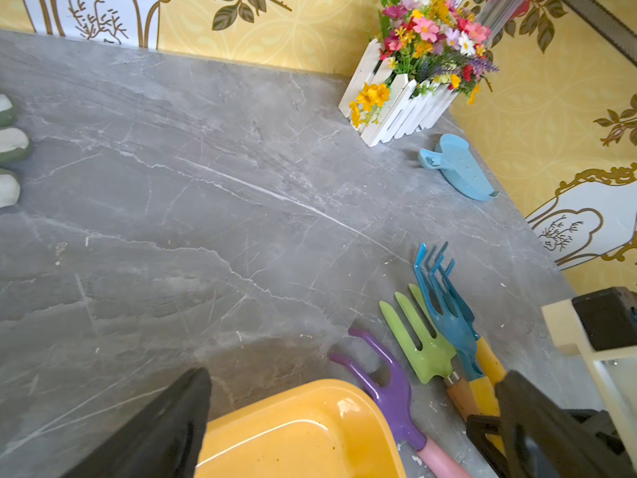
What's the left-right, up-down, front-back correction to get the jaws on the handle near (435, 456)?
3.2 inches right, 8.5 inches down and 3.4 inches forward.
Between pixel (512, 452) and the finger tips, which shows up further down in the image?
Pixel (512, 452).
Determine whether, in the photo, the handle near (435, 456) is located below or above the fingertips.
Below.
